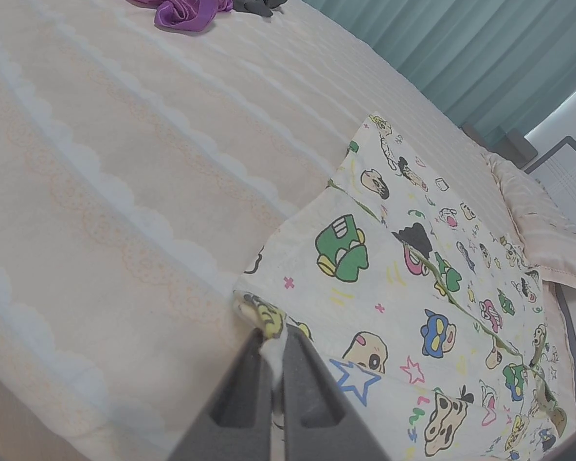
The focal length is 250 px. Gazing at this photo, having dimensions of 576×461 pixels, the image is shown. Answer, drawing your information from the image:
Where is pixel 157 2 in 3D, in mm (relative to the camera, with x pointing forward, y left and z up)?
(223, 170, 293)

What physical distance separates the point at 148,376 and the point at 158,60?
254mm

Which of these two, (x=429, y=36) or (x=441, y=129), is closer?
(x=441, y=129)

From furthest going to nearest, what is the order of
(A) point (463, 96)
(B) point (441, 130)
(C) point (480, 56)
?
(A) point (463, 96), (C) point (480, 56), (B) point (441, 130)

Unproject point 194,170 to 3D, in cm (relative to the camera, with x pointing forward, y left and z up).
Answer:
(15.5, 6.1, 3.9)

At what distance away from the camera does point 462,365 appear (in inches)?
7.62

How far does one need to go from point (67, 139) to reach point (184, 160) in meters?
0.076

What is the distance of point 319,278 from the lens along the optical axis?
16.1 cm

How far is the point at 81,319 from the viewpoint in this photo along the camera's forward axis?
3.41 inches

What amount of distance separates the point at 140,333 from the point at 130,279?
1.00 inches

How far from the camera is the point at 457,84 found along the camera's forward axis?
1187 millimetres

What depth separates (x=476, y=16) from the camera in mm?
878

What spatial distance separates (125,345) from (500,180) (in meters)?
1.131

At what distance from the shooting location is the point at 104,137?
0.128 metres

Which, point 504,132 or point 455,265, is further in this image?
point 504,132

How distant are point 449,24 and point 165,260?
1707mm

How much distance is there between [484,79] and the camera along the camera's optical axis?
3.628 ft

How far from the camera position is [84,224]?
0.338ft

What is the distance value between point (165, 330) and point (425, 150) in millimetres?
528

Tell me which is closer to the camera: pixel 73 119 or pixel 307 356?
pixel 307 356

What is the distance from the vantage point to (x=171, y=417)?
0.290 ft

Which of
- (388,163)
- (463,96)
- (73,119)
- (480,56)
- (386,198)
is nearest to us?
(73,119)

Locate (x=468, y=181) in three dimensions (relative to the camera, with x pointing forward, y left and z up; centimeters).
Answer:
(54.0, -44.7, 10.8)
